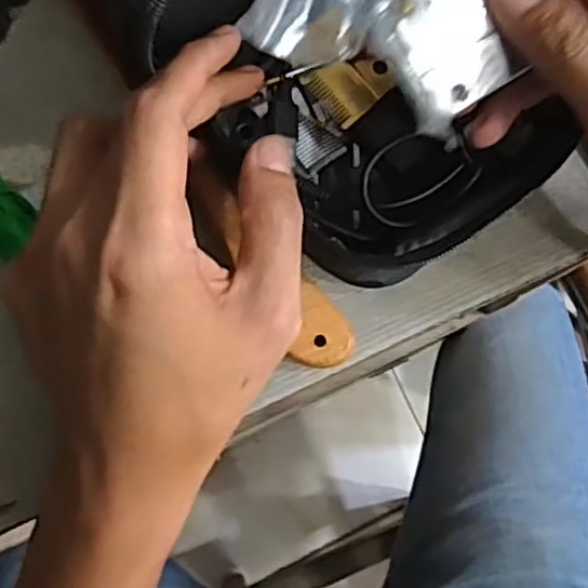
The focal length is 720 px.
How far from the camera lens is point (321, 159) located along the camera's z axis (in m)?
0.317

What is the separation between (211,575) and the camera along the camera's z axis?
115.7 cm

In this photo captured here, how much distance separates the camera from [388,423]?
3.986 feet

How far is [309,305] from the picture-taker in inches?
11.97

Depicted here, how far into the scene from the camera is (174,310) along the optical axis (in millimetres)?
234

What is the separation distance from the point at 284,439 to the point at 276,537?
5.48 inches

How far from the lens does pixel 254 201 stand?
0.257 metres

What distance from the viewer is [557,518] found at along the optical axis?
60.1 cm

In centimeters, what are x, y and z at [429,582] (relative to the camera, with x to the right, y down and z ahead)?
(10.9, 21.9, 60.7)

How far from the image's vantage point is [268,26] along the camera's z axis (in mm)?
220

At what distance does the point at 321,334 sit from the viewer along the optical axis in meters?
0.302

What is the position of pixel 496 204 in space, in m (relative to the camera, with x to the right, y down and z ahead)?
(0.081, -0.037, 0.279)

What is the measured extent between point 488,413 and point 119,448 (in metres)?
0.475

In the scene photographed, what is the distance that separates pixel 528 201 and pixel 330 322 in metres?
0.107

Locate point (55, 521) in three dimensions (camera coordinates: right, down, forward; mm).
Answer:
(-85, 79, 282)

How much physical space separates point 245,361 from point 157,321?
3.7 centimetres

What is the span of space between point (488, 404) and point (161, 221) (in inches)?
20.09
